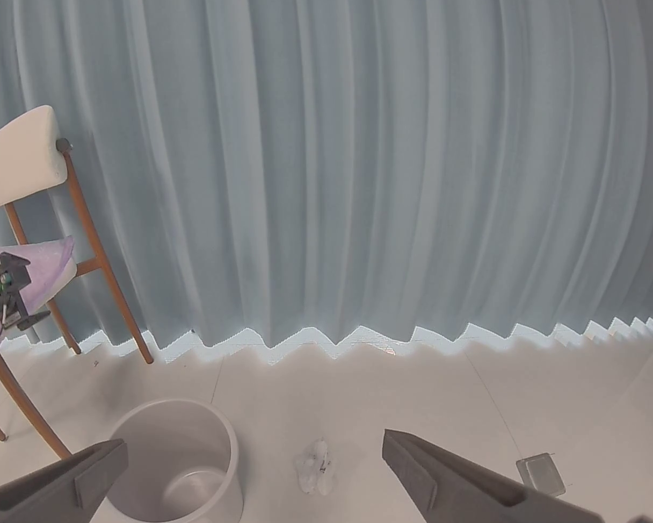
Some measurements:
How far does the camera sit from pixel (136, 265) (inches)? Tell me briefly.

Pixel (136, 265) is at a depth of 26.7 in.

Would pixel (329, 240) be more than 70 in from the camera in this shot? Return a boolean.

false

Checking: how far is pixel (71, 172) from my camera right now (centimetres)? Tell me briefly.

Seen from the camera, pixel (71, 172) lies at a depth of 48.4 cm.

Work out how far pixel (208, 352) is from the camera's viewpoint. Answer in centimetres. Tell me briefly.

Pixel (208, 352) is at a depth of 78.4 cm.

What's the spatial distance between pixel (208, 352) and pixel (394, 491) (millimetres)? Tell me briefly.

Between pixel (208, 352) and pixel (394, 491), the distance is 644 mm.

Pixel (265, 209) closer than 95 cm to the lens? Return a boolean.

true

